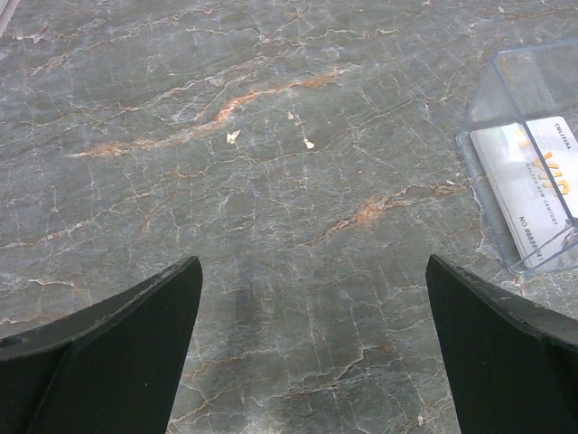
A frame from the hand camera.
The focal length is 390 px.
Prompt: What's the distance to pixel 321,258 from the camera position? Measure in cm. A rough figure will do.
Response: 21 cm.

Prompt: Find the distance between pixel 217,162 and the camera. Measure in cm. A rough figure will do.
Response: 24 cm.

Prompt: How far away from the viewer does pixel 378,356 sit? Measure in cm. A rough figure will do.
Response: 18 cm.

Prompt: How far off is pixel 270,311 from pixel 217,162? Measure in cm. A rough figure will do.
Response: 10 cm.

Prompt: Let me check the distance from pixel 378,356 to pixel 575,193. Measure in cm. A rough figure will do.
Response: 14 cm.

